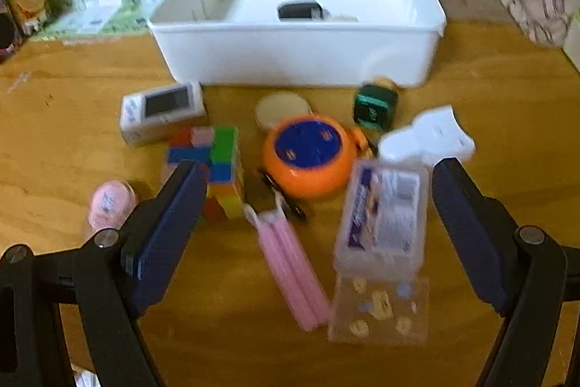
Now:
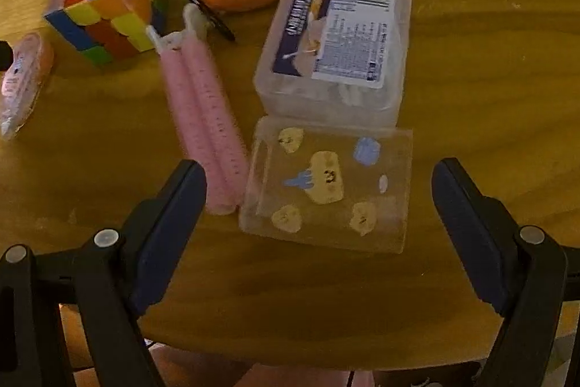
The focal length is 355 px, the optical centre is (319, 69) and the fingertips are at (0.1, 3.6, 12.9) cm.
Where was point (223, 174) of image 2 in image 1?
[312, 306]
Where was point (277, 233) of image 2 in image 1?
[352, 337]
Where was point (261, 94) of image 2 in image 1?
[339, 260]
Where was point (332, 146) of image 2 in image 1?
[383, 287]
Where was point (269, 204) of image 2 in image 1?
[347, 322]
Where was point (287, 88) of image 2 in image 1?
[357, 256]
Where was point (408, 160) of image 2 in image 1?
[427, 295]
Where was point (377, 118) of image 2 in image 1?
[407, 272]
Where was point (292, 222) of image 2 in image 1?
[362, 330]
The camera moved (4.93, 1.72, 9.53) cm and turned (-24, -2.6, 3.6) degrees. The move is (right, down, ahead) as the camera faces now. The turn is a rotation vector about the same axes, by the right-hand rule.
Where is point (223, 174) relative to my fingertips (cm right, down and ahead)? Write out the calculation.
Same point in image 1: (312, 306)
Lens distortion: large, but it has little effect on this depth
Corrected for the turn = (312, 306) rotated by (24, 2.6, -3.6) degrees = (336, 130)
Disparity in x = 336 - 223 = 113 px
Pixels from centre = 336 - 319 = 17 px
Depth = (focal length × move right - pixels from centre × move ahead) / disparity = (355 × 4.93 - 17 × 9.53) / 113 = (1750.15 - 162.01) / 113 = 1588.14 / 113 = 14.1 cm
Right of the camera ≈ -4.0 cm
Down from the camera ≈ 4.4 cm
Offset = (right, down, depth) - fingertips = (-4.0, 4.4, 14.1) - (0.1, 3.6, 12.9) = (-4.1, 0.8, 1.2) cm
Would the fingertips close on that exact spot? maybe
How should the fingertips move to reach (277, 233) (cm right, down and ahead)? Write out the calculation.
Same point in image 1: (352, 337)
Lens distortion: too large to triangulate
Depth ≈ 11.4 cm
Right of the camera ≈ -1.5 cm
Down from the camera ≈ 5.7 cm
Offset = (right, down, depth) - fingertips = (-1.5, 5.7, 11.4) - (0.1, 3.6, 12.9) = (-1.6, 2.1, -1.5) cm
Would the fingertips close on that exact spot? maybe
